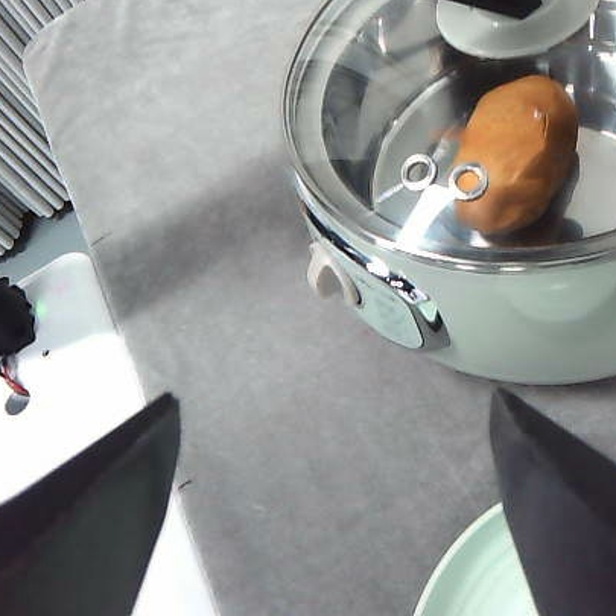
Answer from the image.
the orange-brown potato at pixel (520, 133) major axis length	8.7 centimetres
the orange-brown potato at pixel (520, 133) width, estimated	5.8 centimetres
